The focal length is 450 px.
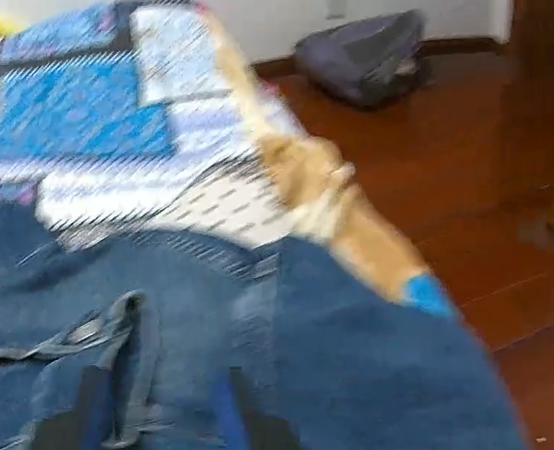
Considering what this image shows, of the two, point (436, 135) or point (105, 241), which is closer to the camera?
point (105, 241)

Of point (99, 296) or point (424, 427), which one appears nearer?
point (424, 427)

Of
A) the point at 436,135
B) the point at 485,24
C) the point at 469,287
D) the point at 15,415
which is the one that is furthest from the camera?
the point at 485,24

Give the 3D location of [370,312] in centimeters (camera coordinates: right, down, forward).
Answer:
(5.5, 4.8, 25.3)

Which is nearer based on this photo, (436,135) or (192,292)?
(192,292)

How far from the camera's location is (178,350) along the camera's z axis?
0.732 feet

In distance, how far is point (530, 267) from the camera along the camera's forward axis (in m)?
1.02

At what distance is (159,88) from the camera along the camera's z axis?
60.0cm

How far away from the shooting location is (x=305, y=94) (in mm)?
1558

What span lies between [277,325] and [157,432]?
0.08 meters

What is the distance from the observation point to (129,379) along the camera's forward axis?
0.680 ft

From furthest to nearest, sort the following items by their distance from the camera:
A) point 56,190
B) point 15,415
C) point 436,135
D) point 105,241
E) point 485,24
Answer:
point 485,24 → point 436,135 → point 56,190 → point 105,241 → point 15,415

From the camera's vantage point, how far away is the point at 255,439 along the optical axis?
0.277 feet

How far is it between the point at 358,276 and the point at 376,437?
0.10 metres

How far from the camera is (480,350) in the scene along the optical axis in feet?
0.94

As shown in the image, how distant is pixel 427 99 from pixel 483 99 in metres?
0.26

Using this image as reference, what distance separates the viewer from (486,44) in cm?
186.1

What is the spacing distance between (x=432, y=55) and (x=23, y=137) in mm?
1771

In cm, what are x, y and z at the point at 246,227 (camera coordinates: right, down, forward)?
(-2.1, 0.2, 31.8)

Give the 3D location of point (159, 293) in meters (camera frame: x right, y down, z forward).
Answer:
(-0.070, 0.041, 0.263)

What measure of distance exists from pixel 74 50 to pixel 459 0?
1682mm

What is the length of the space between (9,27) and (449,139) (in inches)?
57.28

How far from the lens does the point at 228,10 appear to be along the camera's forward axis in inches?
57.01
